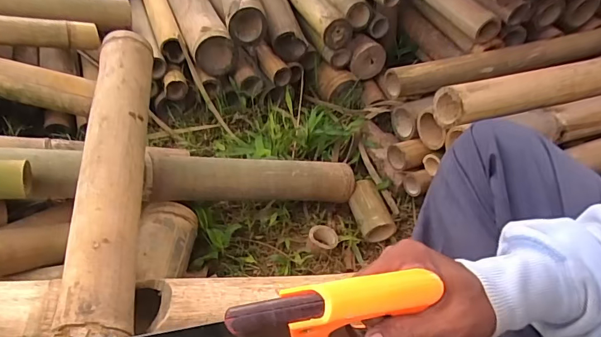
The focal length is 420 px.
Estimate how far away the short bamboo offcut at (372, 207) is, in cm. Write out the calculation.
Edge pixels: (355, 182), (385, 240)
True size ~ 11.4 cm
Size in the image = sqrt((385 - 355)**2 + (240 - 182)**2) = 65 px
Depth = focal length * true size / size in the image = 420 * 11.4 / 65 = 73.7 cm
